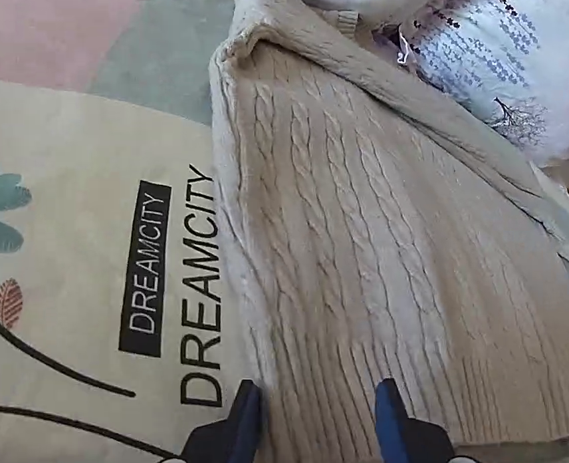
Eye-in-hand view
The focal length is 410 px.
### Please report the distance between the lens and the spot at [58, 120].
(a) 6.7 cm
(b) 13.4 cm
b

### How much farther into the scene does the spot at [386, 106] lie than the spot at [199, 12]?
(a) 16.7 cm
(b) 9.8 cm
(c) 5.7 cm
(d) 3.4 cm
c

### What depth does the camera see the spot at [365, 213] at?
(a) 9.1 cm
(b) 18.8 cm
b

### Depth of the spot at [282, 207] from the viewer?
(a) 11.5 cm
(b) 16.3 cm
b

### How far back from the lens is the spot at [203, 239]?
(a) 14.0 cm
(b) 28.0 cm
a

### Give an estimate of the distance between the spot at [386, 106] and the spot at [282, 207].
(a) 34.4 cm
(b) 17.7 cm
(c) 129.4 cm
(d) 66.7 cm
b

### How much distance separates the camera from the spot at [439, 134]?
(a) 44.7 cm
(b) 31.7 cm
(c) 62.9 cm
b

